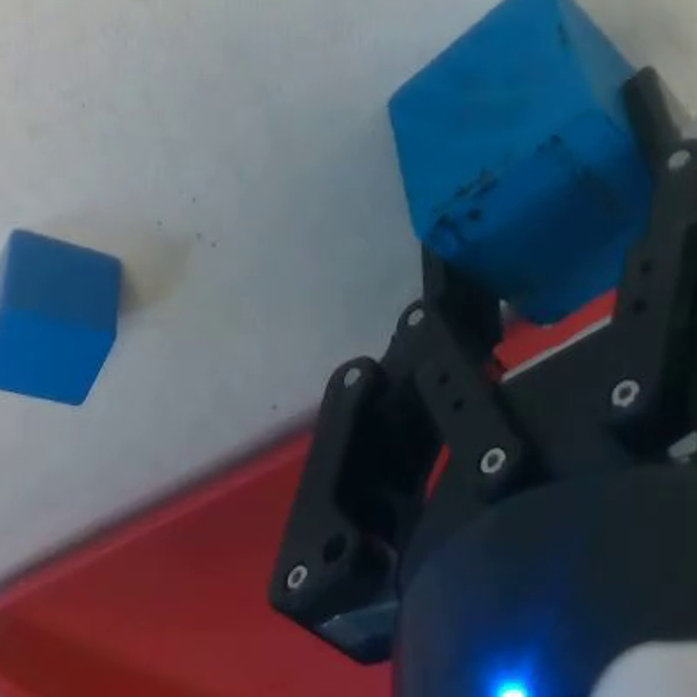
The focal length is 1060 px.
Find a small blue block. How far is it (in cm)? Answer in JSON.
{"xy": [48, 337], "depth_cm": 26.3}
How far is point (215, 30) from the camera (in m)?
0.239
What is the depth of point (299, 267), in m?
0.296
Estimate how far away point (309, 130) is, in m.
0.262
